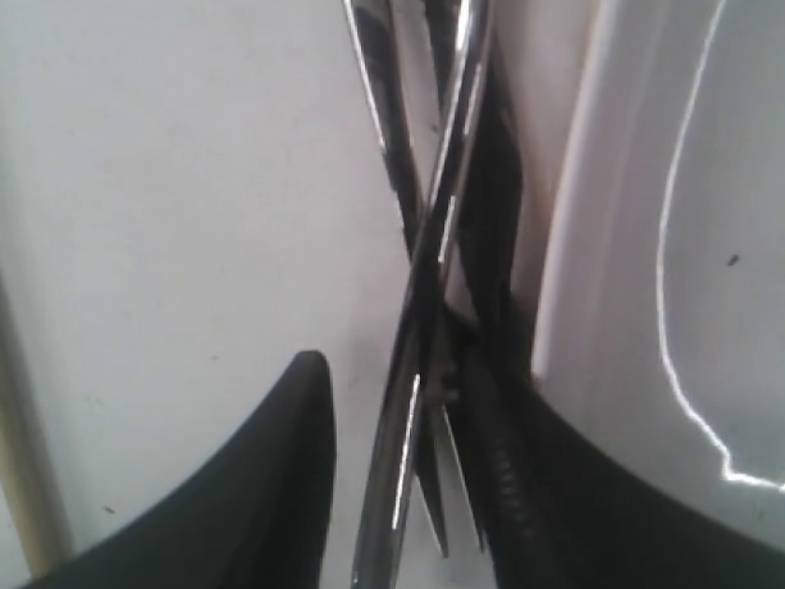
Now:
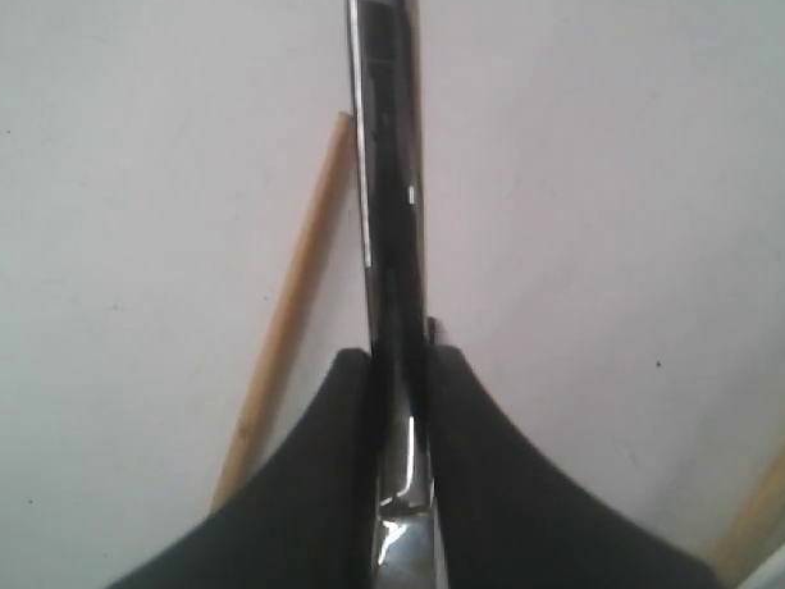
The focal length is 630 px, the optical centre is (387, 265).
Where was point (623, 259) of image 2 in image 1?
out of view
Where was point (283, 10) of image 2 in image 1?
out of view
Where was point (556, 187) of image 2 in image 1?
out of view
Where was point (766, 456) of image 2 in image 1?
out of view
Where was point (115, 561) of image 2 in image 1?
out of view
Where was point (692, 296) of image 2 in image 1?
out of view
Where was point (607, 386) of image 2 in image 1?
out of view
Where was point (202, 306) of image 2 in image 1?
out of view
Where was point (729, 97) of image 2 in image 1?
out of view
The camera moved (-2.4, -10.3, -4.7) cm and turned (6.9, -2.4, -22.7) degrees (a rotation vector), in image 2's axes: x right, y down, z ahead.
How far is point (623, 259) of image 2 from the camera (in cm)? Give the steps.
Match in image 1: out of view, so can't triangulate
Depth ~ 15.9 cm
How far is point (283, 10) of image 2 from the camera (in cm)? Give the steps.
Match in image 1: out of view, so can't triangulate
Depth ~ 16.8 cm
